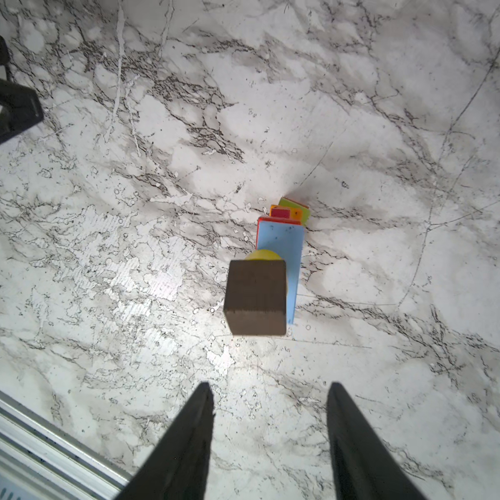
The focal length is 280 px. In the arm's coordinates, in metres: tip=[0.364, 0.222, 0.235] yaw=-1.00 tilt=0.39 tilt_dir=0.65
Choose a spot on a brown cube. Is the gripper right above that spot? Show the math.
Brown cube: at (256, 296)
Going straight down, the gripper lands at: (271, 339)
Offset right in the picture ≈ -0.007 m
Offset up in the picture ≈ 0.022 m
Picture right, in the arm's axes = (cos(yaw), sin(yaw)) = (cos(-1.00), sin(-1.00)) = (0.540, -0.841)
Picture up, in the arm's axes = (-sin(yaw), cos(yaw)) = (0.841, 0.540)
Move = offset right × picture right + offset up × picture up = -0.007 × (0.540, -0.841) + 0.022 × (0.841, 0.540) = (0.015, 0.018) m
Goal = tip + move = (0.364, 0.222) + (0.015, 0.018) = (0.379, 0.240) m
Length of the move = √(0.015² + 0.018²) = 0.023 m
Lined up (within 0.02 m)? 0.023 ≥ 0.02, so no
